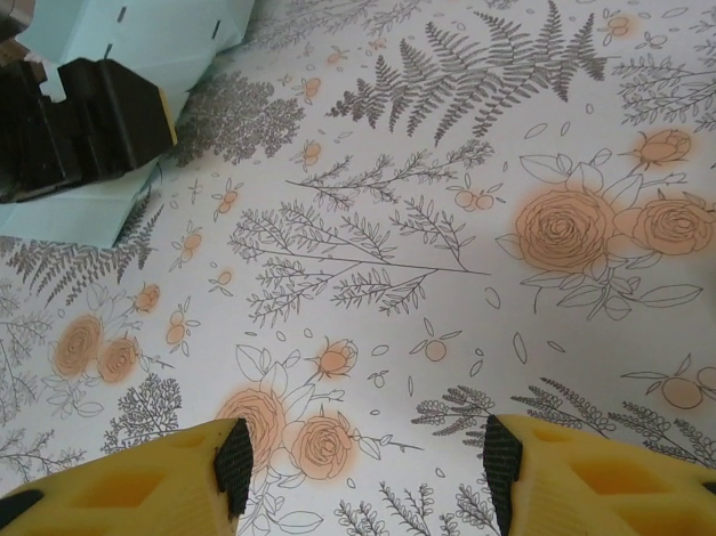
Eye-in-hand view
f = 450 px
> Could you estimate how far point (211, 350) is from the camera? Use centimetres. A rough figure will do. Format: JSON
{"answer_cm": 24}
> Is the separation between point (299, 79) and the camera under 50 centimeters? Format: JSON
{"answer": true}
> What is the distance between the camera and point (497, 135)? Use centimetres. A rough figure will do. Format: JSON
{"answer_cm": 23}
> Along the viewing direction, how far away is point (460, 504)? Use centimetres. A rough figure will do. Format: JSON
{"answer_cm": 17}
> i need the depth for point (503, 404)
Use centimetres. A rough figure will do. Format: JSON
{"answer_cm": 17}
